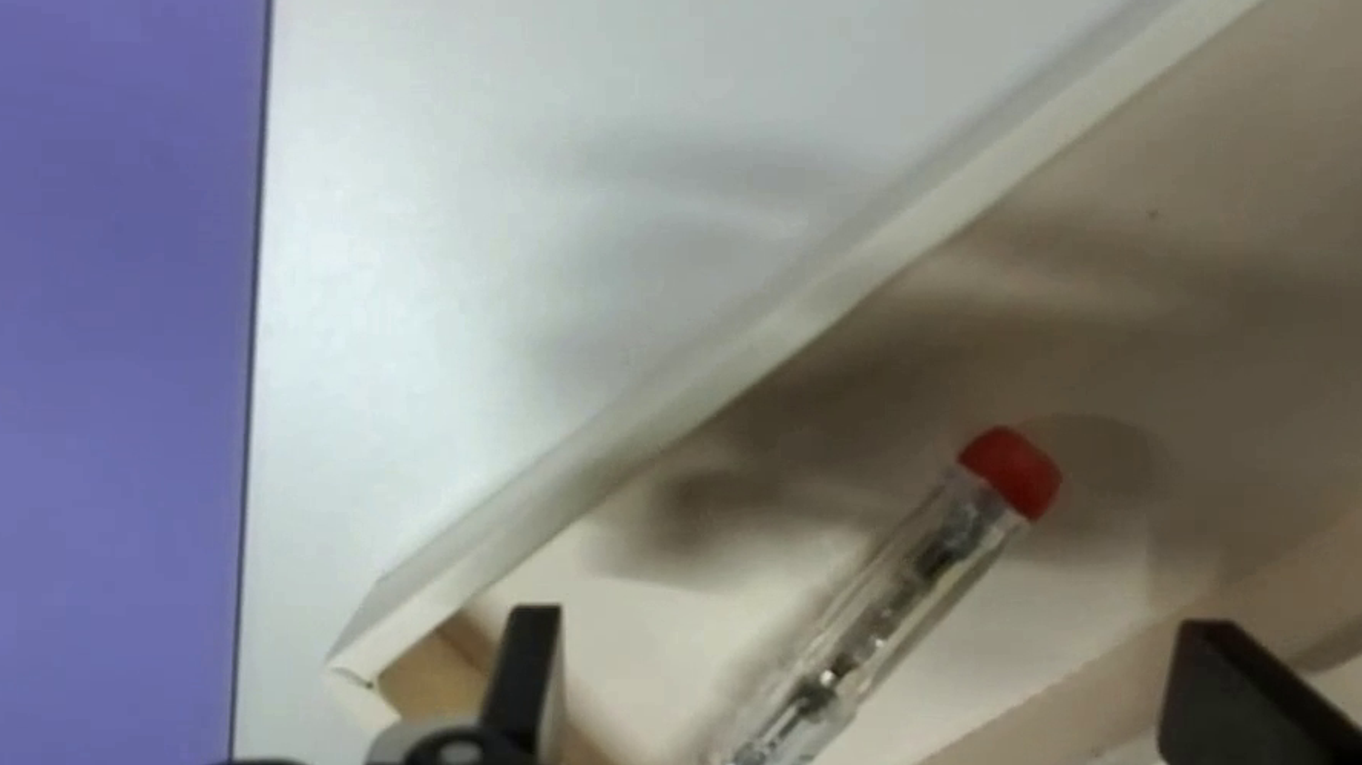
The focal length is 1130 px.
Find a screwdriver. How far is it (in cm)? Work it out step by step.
Pixel: (901, 595)
Opposite edges: (825, 604), (894, 667)
Size in pixels = √((894 − 825)² + (667 − 604)²) = 93 px
Actual size ≈ 1.6 cm
Depth = focal length × actual size ÷ size in pixels = 1130 × 1.6 ÷ 93 = 19.4 cm
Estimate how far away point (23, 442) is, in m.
0.191
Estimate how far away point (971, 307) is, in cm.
17.1
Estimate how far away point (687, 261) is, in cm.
17.3
